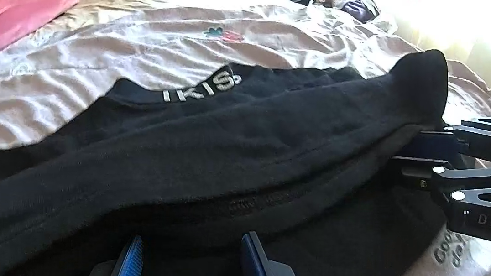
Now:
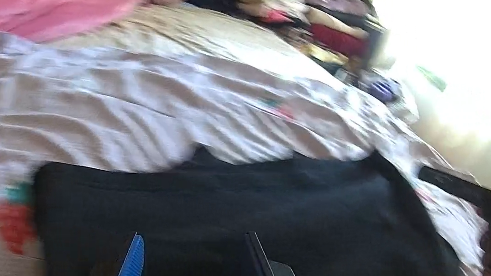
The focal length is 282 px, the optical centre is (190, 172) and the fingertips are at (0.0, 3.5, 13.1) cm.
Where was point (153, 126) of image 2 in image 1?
[85, 81]
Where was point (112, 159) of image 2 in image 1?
[42, 120]
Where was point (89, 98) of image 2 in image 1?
[26, 78]
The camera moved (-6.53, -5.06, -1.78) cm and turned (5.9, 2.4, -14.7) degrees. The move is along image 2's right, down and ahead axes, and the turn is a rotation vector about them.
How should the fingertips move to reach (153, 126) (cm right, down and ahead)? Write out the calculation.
In image 1: (85, 81)
Lens distortion: too large to triangulate
Depth by eye ≈ 31.9 cm
Right of the camera = (x − centre x) × depth ÷ focal length = (153 − 190) × 31.9 ÷ 282 = -4.2 cm
Down from the camera = (y − centre y) × depth ÷ focal length = (126 − 172) × 31.9 ÷ 282 = -5.2 cm
Offset = (right, down, depth) − fingertips = (-4.2, -5.2, 31.9) − (0.0, 3.5, 13.1) = (-4.2, -8.7, 18.8) cm
Between the fingers? no
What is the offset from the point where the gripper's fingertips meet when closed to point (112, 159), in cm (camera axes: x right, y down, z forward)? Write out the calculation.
In image 1: (42, 120)
Lens distortion: too large to triangulate
Depth by eye ≈ 25.9 cm
Right of the camera = (x − centre x) × depth ÷ focal length = (112 − 190) × 25.9 ÷ 282 = -7.2 cm
Down from the camera = (y − centre y) × depth ÷ focal length = (159 − 172) × 25.9 ÷ 282 = -1.2 cm
Offset = (right, down, depth) − fingertips = (-7.2, -1.2, 25.9) − (0.0, 3.5, 13.1) = (-7.2, -4.7, 12.8) cm
Between the fingers? no
